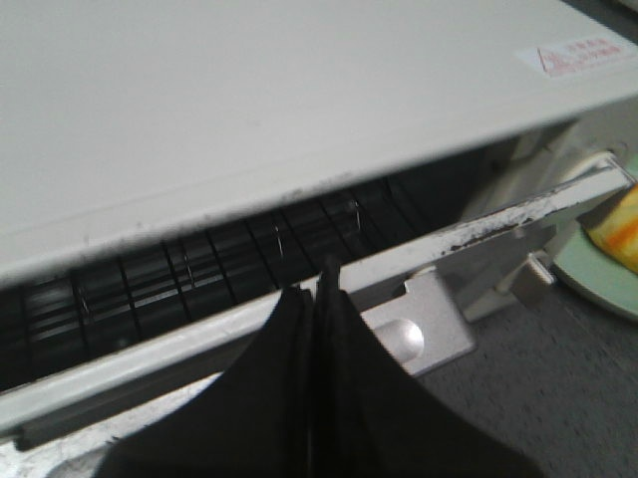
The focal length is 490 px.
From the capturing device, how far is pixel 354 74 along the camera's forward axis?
6.79 inches

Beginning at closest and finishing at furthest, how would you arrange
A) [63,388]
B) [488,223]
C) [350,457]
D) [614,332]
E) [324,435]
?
[350,457] < [324,435] < [63,388] < [488,223] < [614,332]

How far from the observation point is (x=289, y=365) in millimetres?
83

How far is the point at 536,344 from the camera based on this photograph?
0.329 m

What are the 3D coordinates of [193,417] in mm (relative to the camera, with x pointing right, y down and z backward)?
(-16, 26, -64)

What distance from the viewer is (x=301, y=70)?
0.560 feet

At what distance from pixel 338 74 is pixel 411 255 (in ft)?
0.236

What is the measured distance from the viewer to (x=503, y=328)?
1.100ft

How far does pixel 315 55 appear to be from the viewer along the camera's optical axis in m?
0.177

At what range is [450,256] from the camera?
193 mm

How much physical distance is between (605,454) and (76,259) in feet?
1.006

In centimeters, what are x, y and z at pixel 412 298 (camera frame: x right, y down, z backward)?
(3.4, 3.0, -17.9)

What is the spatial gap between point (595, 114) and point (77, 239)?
188mm

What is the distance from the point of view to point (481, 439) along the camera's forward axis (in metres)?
0.062

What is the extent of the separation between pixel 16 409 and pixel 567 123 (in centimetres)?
21.3

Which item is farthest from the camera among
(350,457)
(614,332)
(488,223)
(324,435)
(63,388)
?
(614,332)

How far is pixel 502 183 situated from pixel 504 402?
0.161 m

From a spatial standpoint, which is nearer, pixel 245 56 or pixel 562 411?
pixel 245 56

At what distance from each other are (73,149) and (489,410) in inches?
10.66

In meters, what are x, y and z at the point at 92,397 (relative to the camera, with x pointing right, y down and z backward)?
(-0.070, 0.055, -0.151)

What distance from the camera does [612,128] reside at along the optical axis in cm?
20.3

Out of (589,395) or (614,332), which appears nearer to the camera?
(589,395)

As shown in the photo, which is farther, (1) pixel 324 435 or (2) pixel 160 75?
(2) pixel 160 75
